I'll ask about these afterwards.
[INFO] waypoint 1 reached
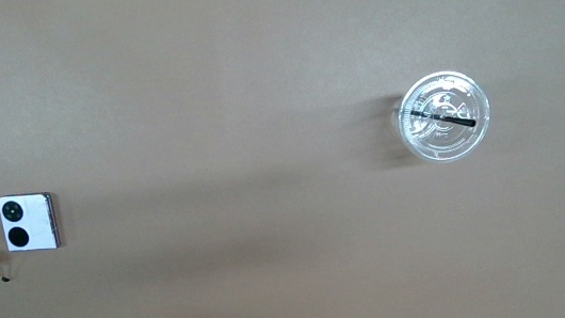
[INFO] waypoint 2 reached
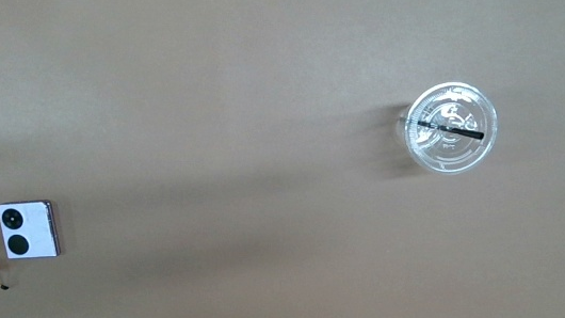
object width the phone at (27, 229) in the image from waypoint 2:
0.08 metres.
